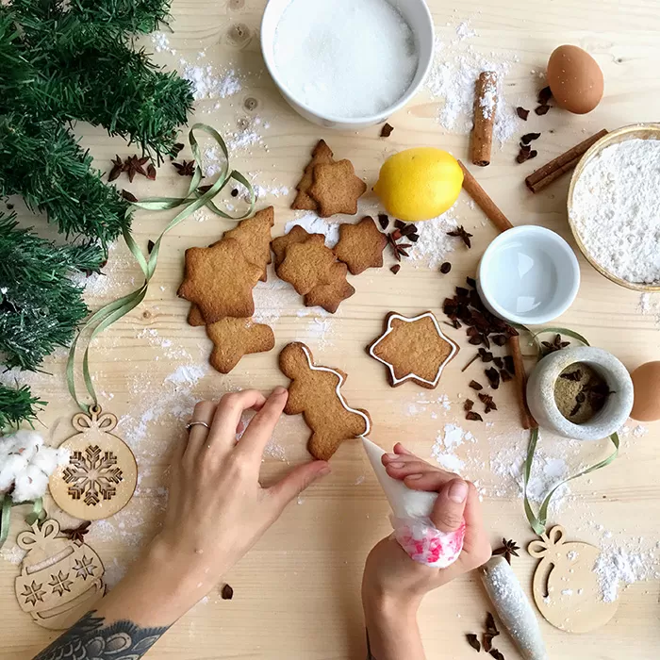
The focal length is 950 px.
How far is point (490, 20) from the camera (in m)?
0.84
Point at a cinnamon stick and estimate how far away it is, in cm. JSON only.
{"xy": [521, 384], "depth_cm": 83.4}
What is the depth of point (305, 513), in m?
0.82
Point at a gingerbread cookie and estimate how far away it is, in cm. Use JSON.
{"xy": [321, 402], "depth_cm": 81.9}
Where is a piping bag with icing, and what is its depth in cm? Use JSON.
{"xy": [415, 518], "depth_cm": 76.2}
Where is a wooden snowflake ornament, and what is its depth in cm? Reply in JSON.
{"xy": [94, 470], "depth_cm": 81.1}
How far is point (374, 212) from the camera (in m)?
0.84
